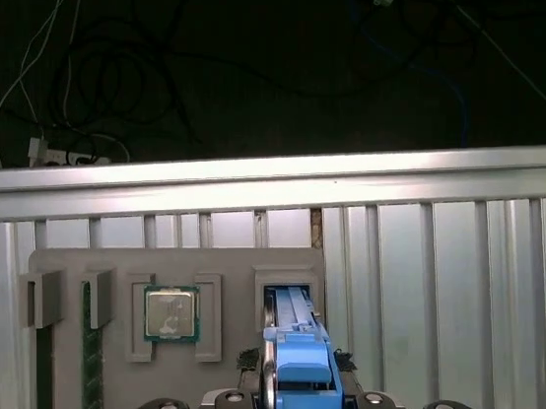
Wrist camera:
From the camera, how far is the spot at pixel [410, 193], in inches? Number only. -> 11.0
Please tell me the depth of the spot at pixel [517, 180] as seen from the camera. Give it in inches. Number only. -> 11.1
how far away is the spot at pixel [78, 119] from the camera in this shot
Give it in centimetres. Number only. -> 110.9
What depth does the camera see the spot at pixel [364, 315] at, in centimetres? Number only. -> 27.7
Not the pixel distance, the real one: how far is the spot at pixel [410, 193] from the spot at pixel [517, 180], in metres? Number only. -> 0.079
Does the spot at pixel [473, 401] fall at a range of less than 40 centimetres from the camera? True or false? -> True
